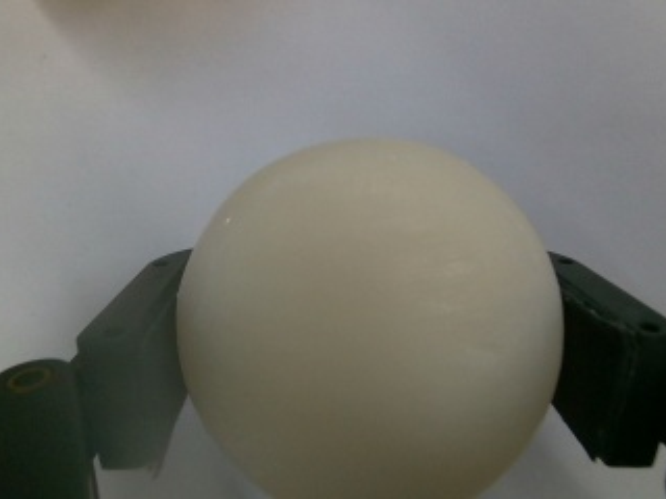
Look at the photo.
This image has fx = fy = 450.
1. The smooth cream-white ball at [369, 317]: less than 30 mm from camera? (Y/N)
N
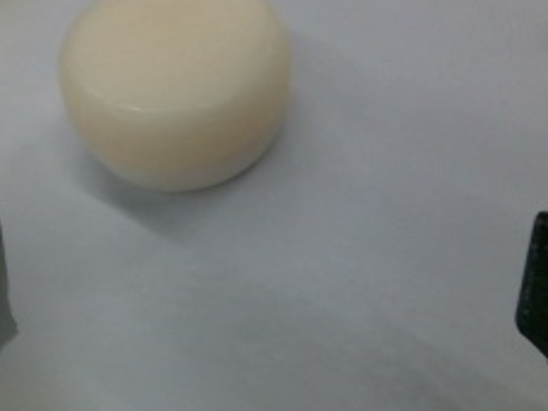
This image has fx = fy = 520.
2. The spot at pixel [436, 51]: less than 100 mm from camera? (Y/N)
N
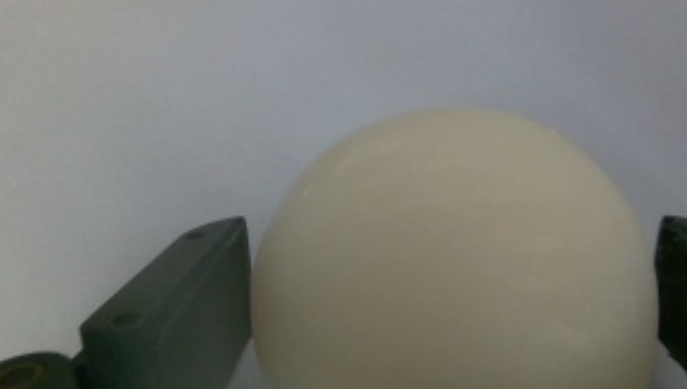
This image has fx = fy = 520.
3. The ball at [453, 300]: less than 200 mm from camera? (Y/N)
Y
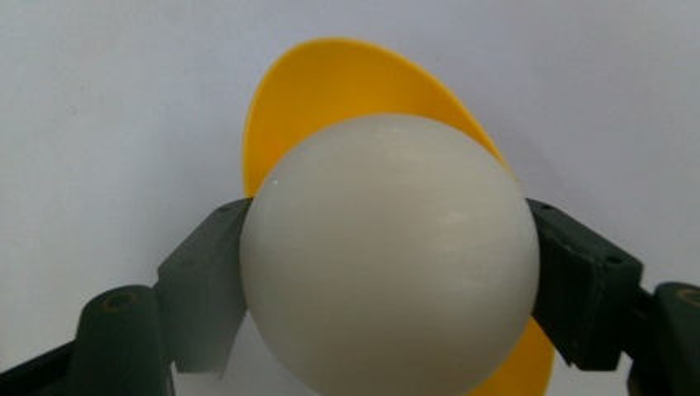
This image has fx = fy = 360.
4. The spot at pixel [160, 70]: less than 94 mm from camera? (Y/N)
N
